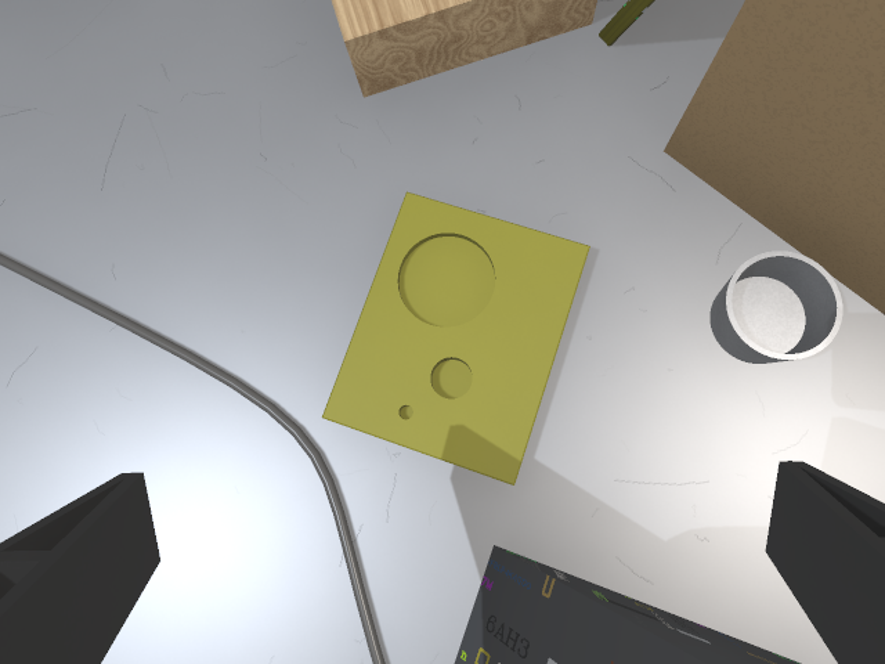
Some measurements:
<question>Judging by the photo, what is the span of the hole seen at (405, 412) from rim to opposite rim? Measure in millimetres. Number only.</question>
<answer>4</answer>
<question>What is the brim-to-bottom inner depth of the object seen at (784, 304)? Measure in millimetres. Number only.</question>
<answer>15</answer>
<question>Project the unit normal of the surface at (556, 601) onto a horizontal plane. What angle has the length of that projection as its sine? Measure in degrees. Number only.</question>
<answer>55</answer>
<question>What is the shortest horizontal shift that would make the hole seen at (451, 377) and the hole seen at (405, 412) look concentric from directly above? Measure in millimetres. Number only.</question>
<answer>17</answer>
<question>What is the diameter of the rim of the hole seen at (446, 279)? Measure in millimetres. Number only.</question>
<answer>31</answer>
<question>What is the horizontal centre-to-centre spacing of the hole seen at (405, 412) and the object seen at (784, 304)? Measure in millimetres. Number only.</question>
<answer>111</answer>
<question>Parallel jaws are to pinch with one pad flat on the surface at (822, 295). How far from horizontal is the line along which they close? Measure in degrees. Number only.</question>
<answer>5</answer>
